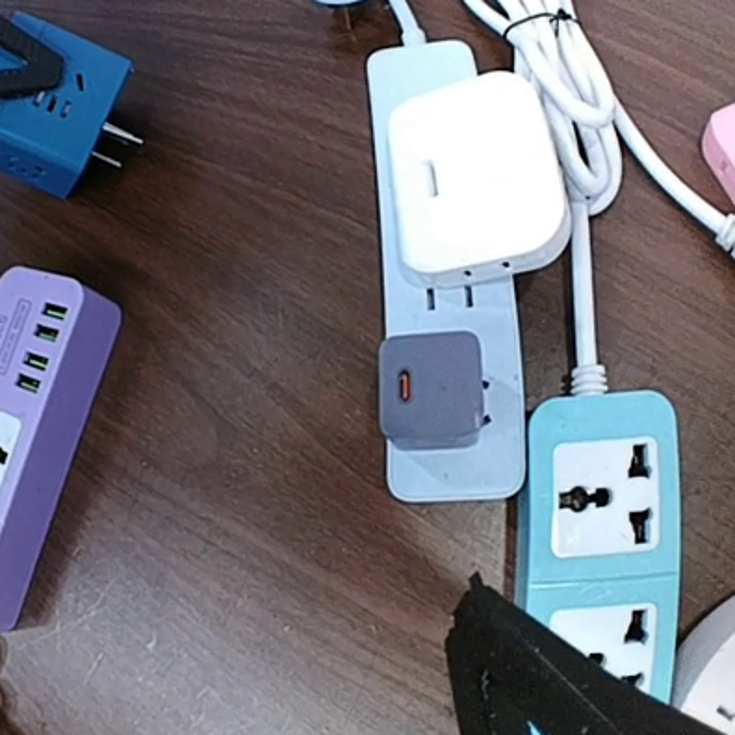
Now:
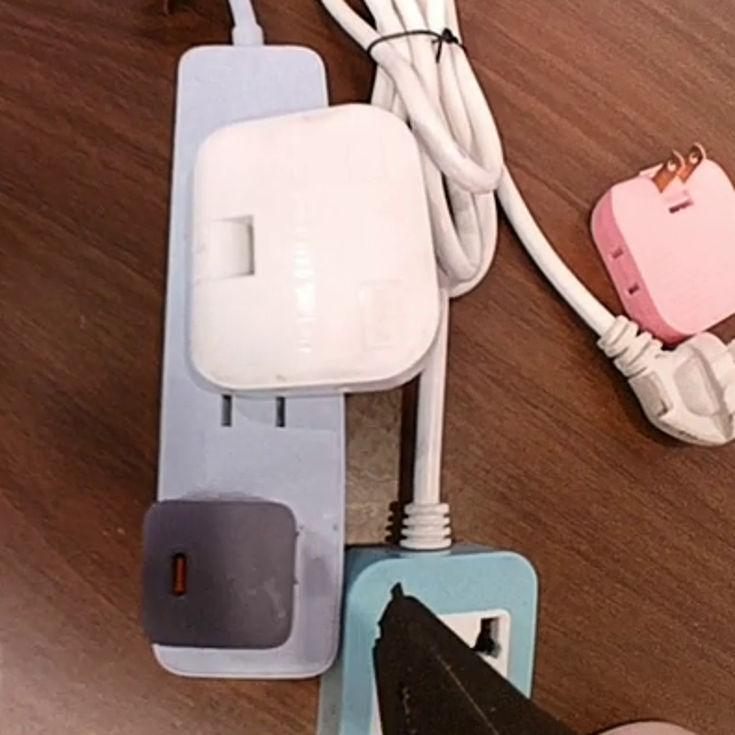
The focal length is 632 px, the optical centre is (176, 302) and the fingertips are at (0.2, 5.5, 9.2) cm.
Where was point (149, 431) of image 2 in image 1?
[377, 334]
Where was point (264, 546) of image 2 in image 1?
[461, 359]
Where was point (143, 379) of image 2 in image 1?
[369, 298]
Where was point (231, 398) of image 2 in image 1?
[433, 290]
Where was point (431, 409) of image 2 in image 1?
[584, 296]
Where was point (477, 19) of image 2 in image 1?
out of view
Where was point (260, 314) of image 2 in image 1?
[445, 219]
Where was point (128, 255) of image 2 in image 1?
[349, 210]
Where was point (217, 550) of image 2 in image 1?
[429, 364]
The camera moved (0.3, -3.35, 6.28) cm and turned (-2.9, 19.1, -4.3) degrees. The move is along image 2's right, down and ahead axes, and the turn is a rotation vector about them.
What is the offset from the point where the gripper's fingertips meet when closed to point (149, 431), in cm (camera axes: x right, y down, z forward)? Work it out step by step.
In image 1: (377, 334)
Lens distortion: small
With the camera's turn undone = (377, 334) rotated by (2.9, -19.1, 4.3) degrees = (158, 308)
Shift in y = 308 − 431 = -123 px
Pixels from centre = 308 − 302 = 6 px
Depth = (focal length × move down − pixels from centre × move ahead) ÷ shift = (632 × (-3.35) − 6 × 6.28) ÷ (-123) = (-2117.2 − 37.68) ÷ (-123) = -2154.88 ÷ (-123) = 17.5 cm
Right of the camera = (x − centre x) × depth ÷ focal length = (149 − 176) × 17.5 ÷ 632 = -0.7 cm
Down from the camera = (y − centre y) × depth ÷ focal length = (431 − 302) × 17.5 ÷ 632 = 3.6 cm
Offset = (right, down, depth) − fingertips = (-0.7, 3.6, 17.5) − (0.2, 5.5, 9.2) = (-0.9, -1.9, 8.3) cm
Between the fingers? no
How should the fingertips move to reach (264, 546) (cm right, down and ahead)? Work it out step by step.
In image 1: (461, 359)
Lens distortion: large, but it has little effect on this depth
With the camera's turn undone = (461, 359) rotated by (2.9, -19.1, 4.3) degrees = (229, 335)
Shift in y = 335 − 546 = -211 px
Pixels from centre = 335 − 302 = 33 px
Depth = (focal length × move down − pixels from centre × move ahead) ÷ shift = (632 × (-3.35) − 33 × 6.28) ÷ (-211) = (-2117.2 − 207.24) ÷ (-211) = -2324.44 ÷ (-211) = 11.0 cm
Right of the camera ≈ 1.6 cm
Down from the camera ≈ 4.5 cm
Offset = (right, down, depth) − fingertips = (1.6, 4.5, 11.0) − (0.2, 5.5, 9.2) = (1.4, -1.0, 1.8) cm
Between the fingers? no
